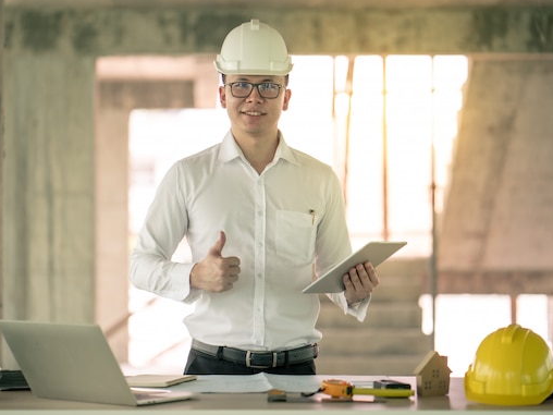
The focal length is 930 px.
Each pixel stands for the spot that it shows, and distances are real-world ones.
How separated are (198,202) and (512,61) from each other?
7221 mm

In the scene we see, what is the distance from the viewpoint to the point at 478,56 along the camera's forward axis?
814 cm

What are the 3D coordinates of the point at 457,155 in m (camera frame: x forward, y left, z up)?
(10.38, -2.01, 0.58)

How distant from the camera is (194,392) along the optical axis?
7.91 ft

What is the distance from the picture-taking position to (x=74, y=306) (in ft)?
26.6

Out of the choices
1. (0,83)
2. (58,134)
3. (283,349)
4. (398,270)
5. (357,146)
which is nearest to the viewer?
(283,349)

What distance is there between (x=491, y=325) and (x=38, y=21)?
40.1 feet

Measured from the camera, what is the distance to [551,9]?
8.10 m

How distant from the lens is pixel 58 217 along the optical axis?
8.17 metres

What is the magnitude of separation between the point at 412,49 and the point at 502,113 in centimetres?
228

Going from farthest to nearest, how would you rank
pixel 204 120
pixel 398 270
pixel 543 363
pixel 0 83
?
pixel 204 120 > pixel 398 270 > pixel 0 83 > pixel 543 363

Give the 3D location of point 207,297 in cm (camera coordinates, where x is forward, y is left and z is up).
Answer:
(289, 21, -28)

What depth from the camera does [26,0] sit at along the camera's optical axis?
788 centimetres

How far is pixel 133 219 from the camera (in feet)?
56.8

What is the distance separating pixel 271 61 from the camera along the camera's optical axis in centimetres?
299

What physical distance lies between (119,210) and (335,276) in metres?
11.2

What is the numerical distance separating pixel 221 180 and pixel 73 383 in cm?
101

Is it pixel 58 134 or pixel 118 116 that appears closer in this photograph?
pixel 58 134

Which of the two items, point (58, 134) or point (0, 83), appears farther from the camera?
point (58, 134)

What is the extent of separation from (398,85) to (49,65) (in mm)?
4291

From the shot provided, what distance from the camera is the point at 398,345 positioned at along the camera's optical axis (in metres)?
8.64

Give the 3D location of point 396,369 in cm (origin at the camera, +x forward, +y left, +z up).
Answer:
(832, -107, -144)
